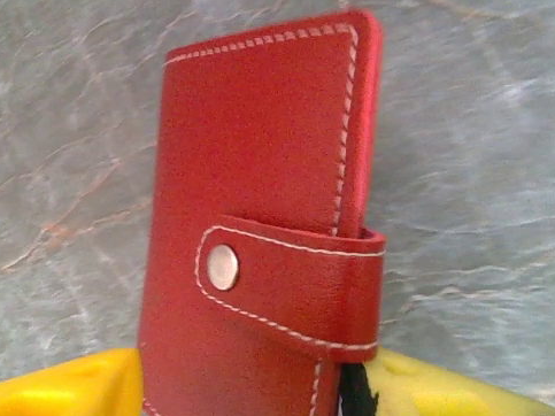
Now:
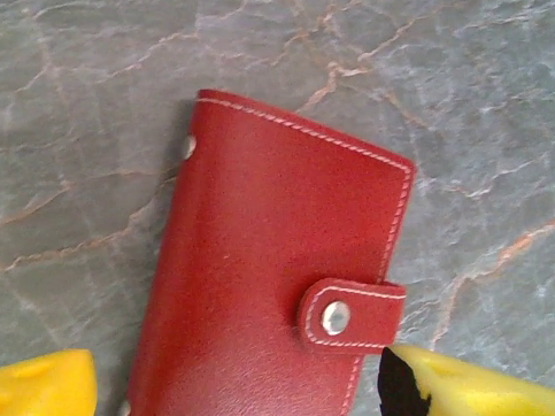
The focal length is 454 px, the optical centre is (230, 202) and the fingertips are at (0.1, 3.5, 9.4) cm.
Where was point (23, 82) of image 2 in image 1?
[80, 91]
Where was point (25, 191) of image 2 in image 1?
[92, 171]
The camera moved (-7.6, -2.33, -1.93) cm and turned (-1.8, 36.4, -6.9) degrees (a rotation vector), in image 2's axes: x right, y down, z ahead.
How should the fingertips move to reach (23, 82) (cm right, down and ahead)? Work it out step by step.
Match in image 1: (80, 91)
Lens distortion: small
With the camera's turn undone = (80, 91) rotated by (1.8, -36.4, 6.9) degrees = (-383, -53)
Disparity in x = -383 - 23 = -406 px
Pixels from centre = -383 - 230 = -613 px
Depth = (focal length * move right - pixels from centre * move ahead) / disparity = (454 * (-7.6) - (-613) * (-1.93)) / (-406) = (-3450.4 - 1183.09) / (-406) = -4633.49 / (-406) = 11.4 cm
Right of the camera = (x - centre x) * depth / focal length = (23 - 230) * 11.4 / 454 = -5.2 cm
Down from the camera = (y - centre y) * depth / focal length = (82 - 202) * 11.4 / 454 = -3.0 cm
From the fingertips = (right, down, depth) - fingertips = (-5.2, -3.0, 11.4) - (0.1, 3.5, 9.4) = (-5.3, -6.5, 2.0) cm
Is that point where the fingertips would close? no
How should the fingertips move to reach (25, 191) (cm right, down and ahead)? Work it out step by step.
Match in image 1: (92, 171)
Lens distortion: small
With the camera's turn undone = (92, 171) rotated by (1.8, -36.4, 6.9) degrees = (-369, 82)
Disparity in x = -369 - 25 = -394 px
Pixels from centre = -369 - 230 = -599 px
Depth = (focal length * move right - pixels from centre * move ahead) / disparity = (454 * (-7.6) - (-599) * (-1.93)) / (-394) = (-3450.4 - 1156.07) / (-394) = -4606.47 / (-394) = 11.7 cm
Right of the camera = (x - centre x) * depth / focal length = (25 - 230) * 11.7 / 454 = -5.3 cm
Down from the camera = (y - centre y) * depth / focal length = (191 - 202) * 11.7 / 454 = -0.3 cm
From the fingertips = (right, down, depth) - fingertips = (-5.3, -0.3, 11.7) - (0.1, 3.5, 9.4) = (-5.4, -3.8, 2.3) cm
Is that point where the fingertips would close? no
